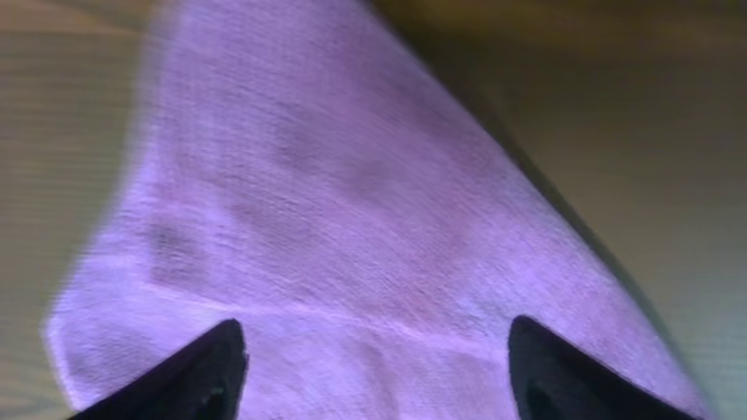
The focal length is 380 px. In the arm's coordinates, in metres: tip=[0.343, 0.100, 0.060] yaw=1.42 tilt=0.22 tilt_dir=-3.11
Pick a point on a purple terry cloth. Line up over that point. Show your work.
Purple terry cloth: pixel (328, 216)
Going straight down, the gripper lands at: (377, 254)
Gap right in the image ≈ -0.021 m
Gap up in the image ≈ 0.017 m
Image right, in the arm's axes = (cos(yaw), sin(yaw)) = (cos(1.42), sin(1.42)) = (0.150, 0.989)
Image up, in the arm's axes = (-sin(yaw), cos(yaw)) = (-0.989, 0.150)
Move = gap right * image right + gap up * image up = -0.021 * (0.150, 0.989) + 0.017 * (-0.989, 0.150) = (-0.020, -0.018) m
Goal = tip + move = (0.343, 0.100) + (-0.020, -0.018) = (0.323, 0.082) m
Length of the move = sqrt((-0.020)^2 + (-0.018)^2) = 0.027 m
Already lined up (within 0.02 m)? 0.027 >= 0.02, so no
